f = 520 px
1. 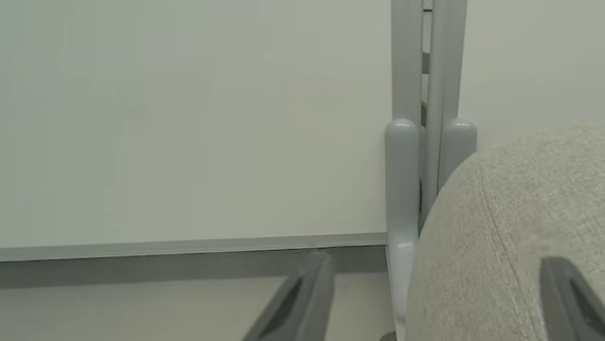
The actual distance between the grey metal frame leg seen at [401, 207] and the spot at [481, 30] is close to twenty-three centimetres.
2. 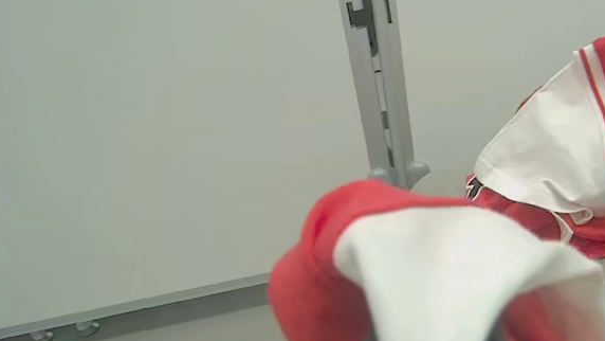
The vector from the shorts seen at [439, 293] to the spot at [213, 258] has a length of ninety centimetres.
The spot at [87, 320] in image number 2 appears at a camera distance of one hundred centimetres.
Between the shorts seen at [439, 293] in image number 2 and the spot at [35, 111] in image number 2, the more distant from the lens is the spot at [35, 111] in image number 2.
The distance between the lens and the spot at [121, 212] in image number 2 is ninety-two centimetres.
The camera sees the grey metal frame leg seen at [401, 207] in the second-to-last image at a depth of sixty-four centimetres.
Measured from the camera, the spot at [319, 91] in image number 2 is eighty-four centimetres away.
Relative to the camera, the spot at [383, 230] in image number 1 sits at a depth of sixty-seven centimetres.
